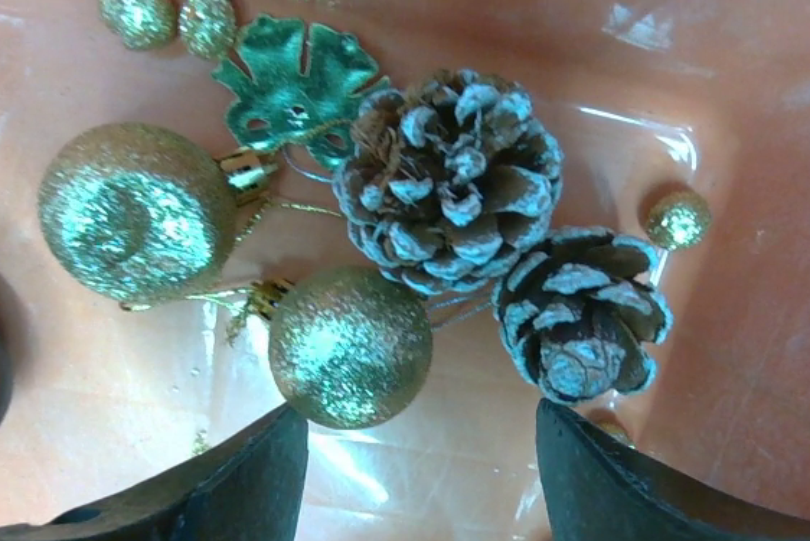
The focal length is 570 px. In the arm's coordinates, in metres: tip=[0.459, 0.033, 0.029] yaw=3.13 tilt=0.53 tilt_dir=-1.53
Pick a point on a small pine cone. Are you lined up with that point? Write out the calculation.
Small pine cone: at (446, 189)
Spot straight below the gripper: (420, 389)
Gap right in the picture ≈ 0.007 m
Gap up in the picture ≈ 0.060 m
Picture right, in the arm's axes = (cos(yaw), sin(yaw)) = (cos(3.13), sin(3.13)) = (-1.000, 0.012)
Picture up, in the arm's axes = (-sin(yaw), cos(yaw)) = (-0.012, -1.000)
Move = gap right · picture right + gap up · picture up = 0.007 · (-1.000, 0.012) + 0.060 · (-0.012, -1.000) = (-0.008, -0.060) m
Target = tip + move = (0.459, 0.033) + (-0.008, -0.060) = (0.451, -0.027) m
Length of the move = √((-0.008)² + (-0.060)²) = 0.061 m
Lined up (within 0.02 m)? 0.061 ≥ 0.02, so no
